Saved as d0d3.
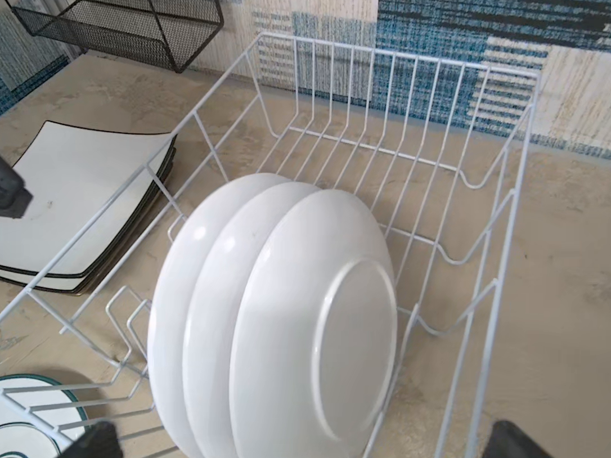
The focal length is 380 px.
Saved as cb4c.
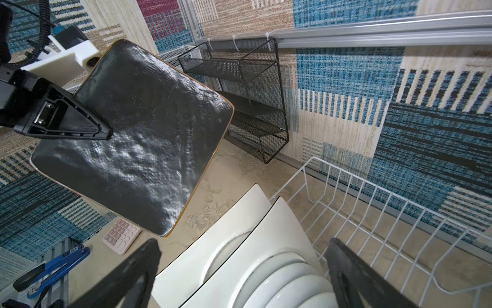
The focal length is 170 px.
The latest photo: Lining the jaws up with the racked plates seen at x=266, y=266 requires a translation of 3.3 centimeters to the right and 15.2 centimeters down.
